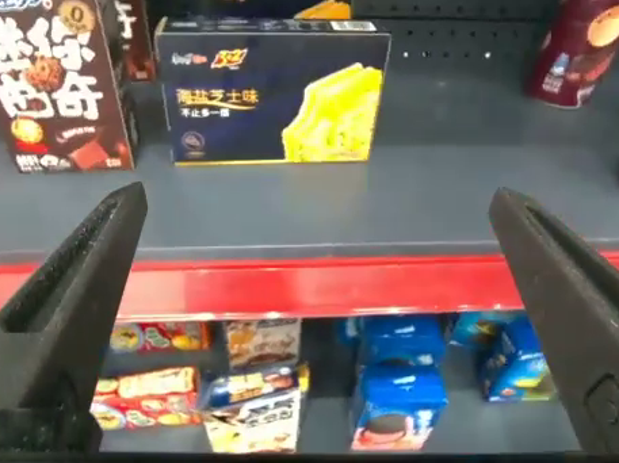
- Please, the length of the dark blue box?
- Approximately 15.7 cm.
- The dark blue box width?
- Approximately 10.3 cm.
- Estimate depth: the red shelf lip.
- Approximately 28.8 cm.
